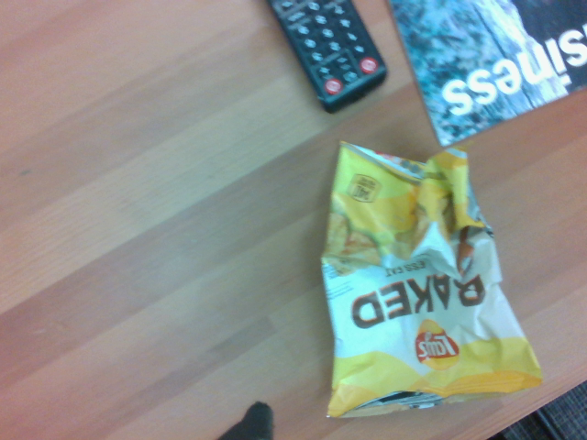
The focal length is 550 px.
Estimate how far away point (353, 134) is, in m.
0.34
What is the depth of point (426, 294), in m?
0.32
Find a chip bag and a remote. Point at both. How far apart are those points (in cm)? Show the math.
Chip bag: pixel (428, 335), depth ~ 31.8 cm
Remote: pixel (331, 41), depth ~ 33.2 cm
Gap across the image ~ 18.0 cm
Depth gap = 33.2 - 31.8 = 1.4 cm
Total distance = sqrt(gap across the image**2 + depth gap**2) = sqrt(18.0**2 + 1.4**2) = 18.1 cm
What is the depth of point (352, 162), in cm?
33.0
